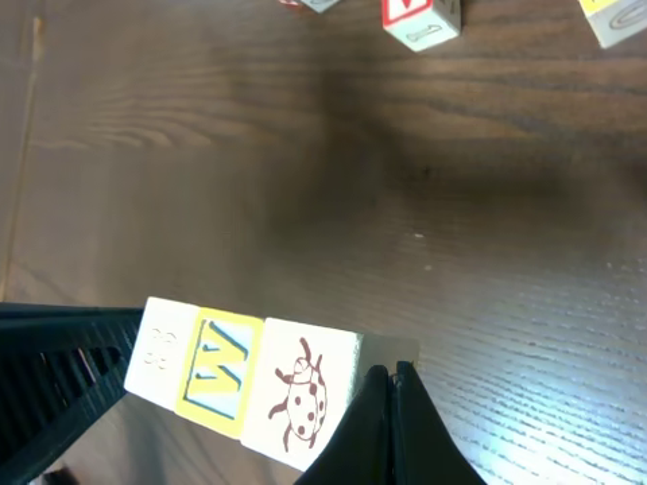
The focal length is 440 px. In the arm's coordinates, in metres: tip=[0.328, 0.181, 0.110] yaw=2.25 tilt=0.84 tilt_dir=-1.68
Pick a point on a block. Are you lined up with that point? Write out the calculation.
Block: pixel (622, 22)
Where the gripper would land if it went straight down: (550, 349)
Gap right in the image ≈ 0.038 m
Gap up in the image ≈ 0.128 m
Image right, in the arm's axes = (cos(yaw), sin(yaw)) = (cos(2.25), sin(2.25)) = (-0.628, 0.778)
Image up, in the arm's axes = (-sin(yaw), cos(yaw)) = (-0.778, -0.628)
Move = gap right * image right + gap up * image up = 0.038 * (-0.628, 0.778) + 0.128 * (-0.778, -0.628) = (-0.123, -0.051) m
Goal = tip + move = (0.328, 0.181) + (-0.123, -0.051) = (0.205, 0.130) m
Distance to move = sqrt((-0.123)^2 + (-0.051)^2) = 0.133 m
Lined up (within 0.02 m)? 0.133 >= 0.02, so no
